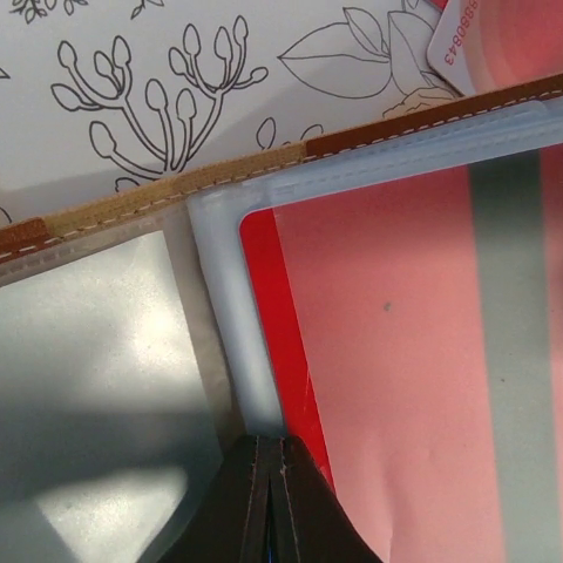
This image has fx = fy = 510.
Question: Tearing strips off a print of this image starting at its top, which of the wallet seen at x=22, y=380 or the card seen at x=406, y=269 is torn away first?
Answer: The card

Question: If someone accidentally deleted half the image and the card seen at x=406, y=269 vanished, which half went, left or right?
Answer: Right

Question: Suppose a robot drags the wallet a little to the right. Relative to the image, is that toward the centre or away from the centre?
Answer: Toward the centre

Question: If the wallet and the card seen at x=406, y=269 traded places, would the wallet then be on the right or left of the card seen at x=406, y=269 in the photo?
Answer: Right

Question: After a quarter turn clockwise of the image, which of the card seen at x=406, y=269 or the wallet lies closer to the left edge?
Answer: The wallet

